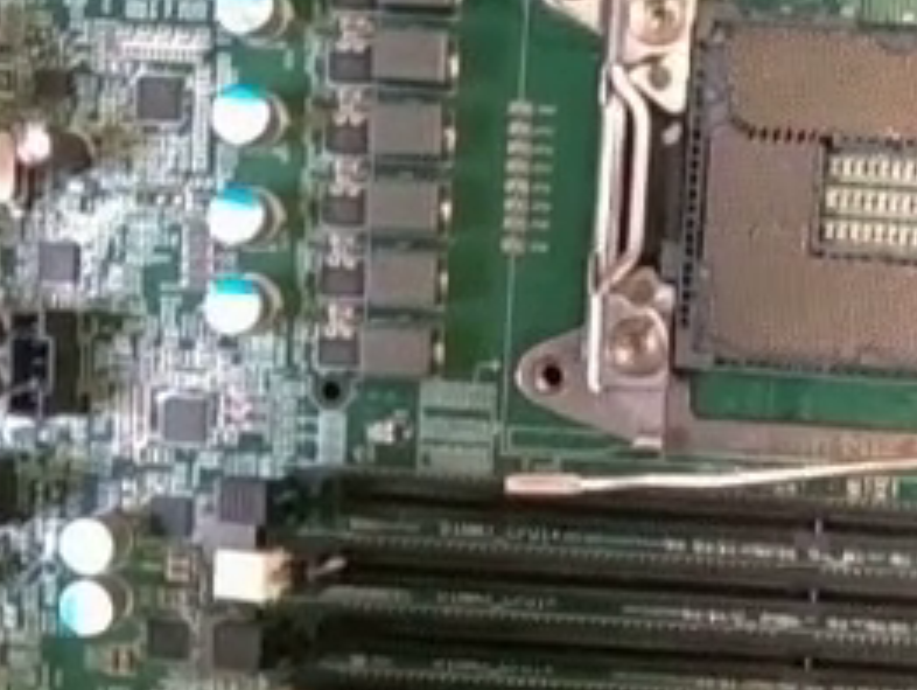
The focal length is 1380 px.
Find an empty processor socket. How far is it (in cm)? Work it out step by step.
Position in the image: (894, 197)
Edge pixels: (880, 373), (899, 30)
Span in the image = √((899 - 880)² + (373 - 30)²) = 344 px
Real span ≈ 4.8 cm
Distance = focal length · real span / span in the image = 1380 · 4.8 / 344 = 19.3 cm
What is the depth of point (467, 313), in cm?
20.1
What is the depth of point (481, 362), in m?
0.20
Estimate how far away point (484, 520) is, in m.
0.20
